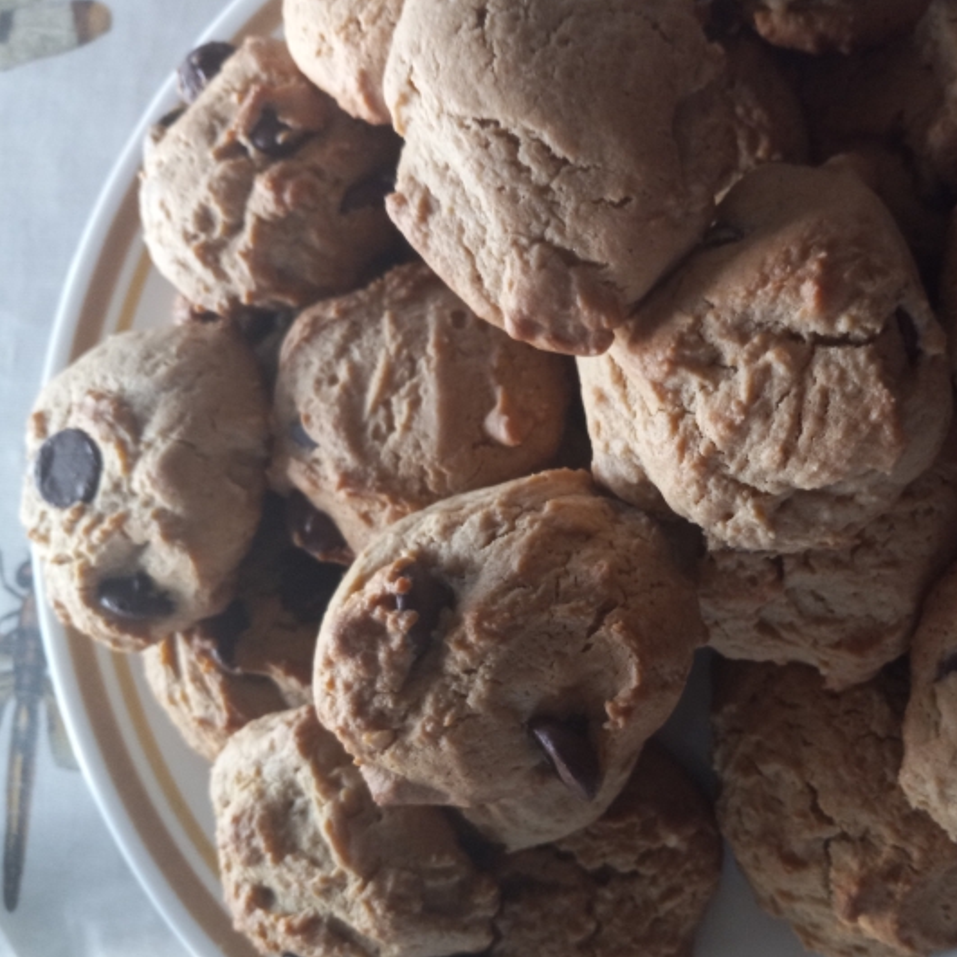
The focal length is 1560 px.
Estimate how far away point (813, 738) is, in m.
0.267
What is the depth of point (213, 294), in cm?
28.6
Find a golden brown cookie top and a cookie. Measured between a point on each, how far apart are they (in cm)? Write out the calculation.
Golden brown cookie top: pixel (777, 370), depth ≈ 21.7 cm
Cookie: pixel (507, 655), depth ≈ 23.3 cm
Gap across the image ≈ 5.5 cm
Depth gap = 23.3 - 21.7 = 1.6 cm
Distance = √(gap across the image² + depth gap²) = √(5.5² + 1.6²) = 5.7 cm
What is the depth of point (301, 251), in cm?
27.5
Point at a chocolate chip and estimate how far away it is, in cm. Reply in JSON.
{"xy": [422, 602], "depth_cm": 23.5}
